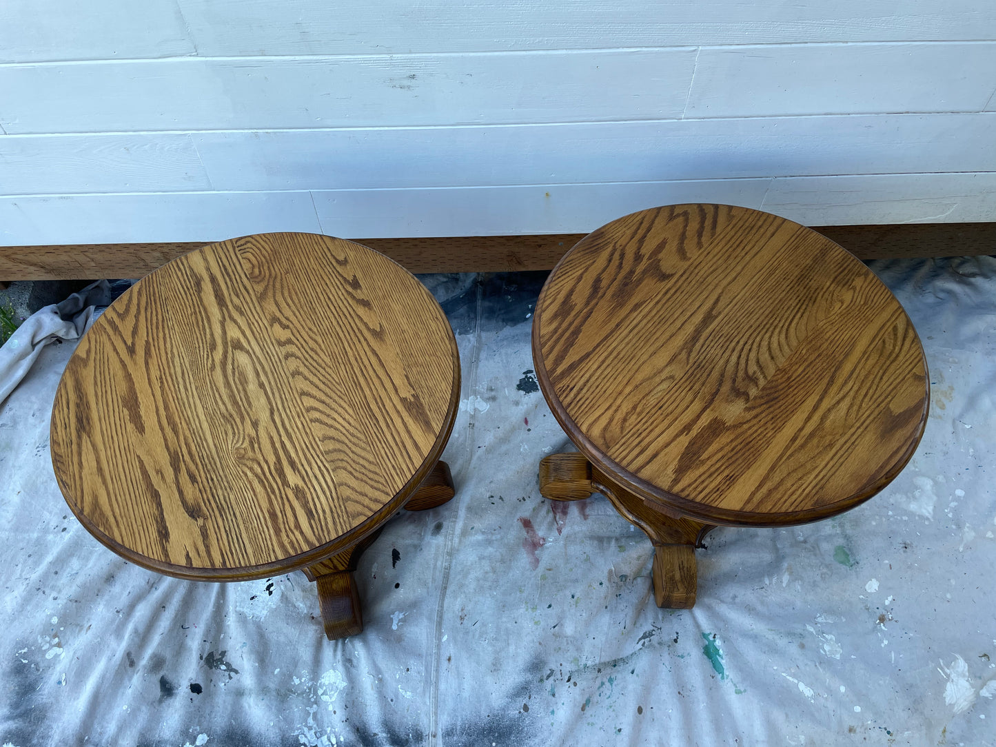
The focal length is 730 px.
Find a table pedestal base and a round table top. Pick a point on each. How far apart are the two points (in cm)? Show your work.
Table pedestal base: at (346, 563), depth ≈ 130.8 cm
Round table top: at (254, 406), depth ≈ 104.4 cm
Gap across the image ≈ 30.0 cm
Depth gap = 130.8 - 104.4 = 26.4 cm
Straight-line distance = √(gap across the image² + depth gap²) = √(30.0² + 26.4²) = 40.0 cm
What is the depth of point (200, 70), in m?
1.228
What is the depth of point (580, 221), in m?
1.543
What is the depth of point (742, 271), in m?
1.145
